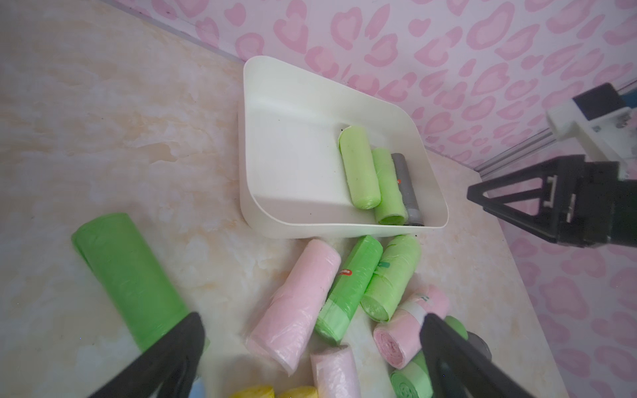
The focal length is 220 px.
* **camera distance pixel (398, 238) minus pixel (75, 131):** 123 mm
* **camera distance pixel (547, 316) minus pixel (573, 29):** 155 mm
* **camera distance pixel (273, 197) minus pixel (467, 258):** -170 mm
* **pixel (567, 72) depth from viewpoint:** 481 mm
